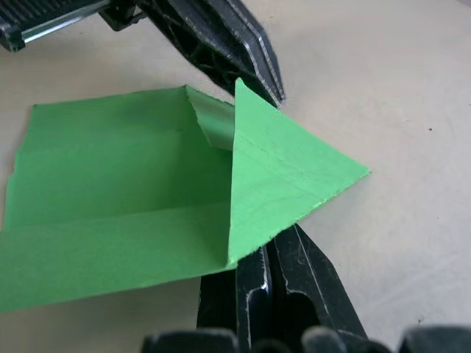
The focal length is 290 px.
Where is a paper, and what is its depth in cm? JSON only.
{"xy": [141, 189], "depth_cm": 11.8}
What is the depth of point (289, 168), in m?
0.099
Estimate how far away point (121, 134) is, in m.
0.138
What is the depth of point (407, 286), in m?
0.093
